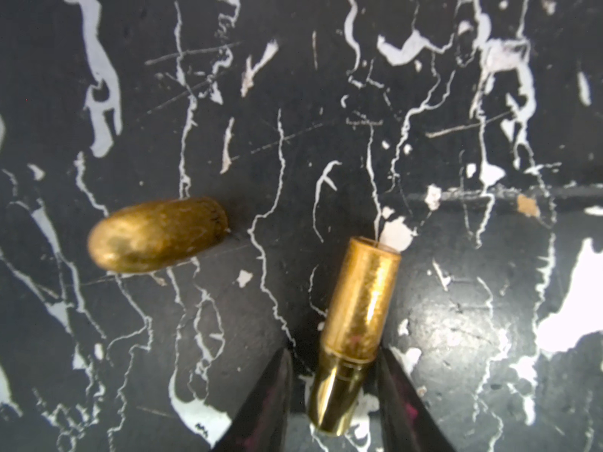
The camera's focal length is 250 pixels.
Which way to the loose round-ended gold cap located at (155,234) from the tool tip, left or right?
left
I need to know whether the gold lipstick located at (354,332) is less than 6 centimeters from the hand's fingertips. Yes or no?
Yes
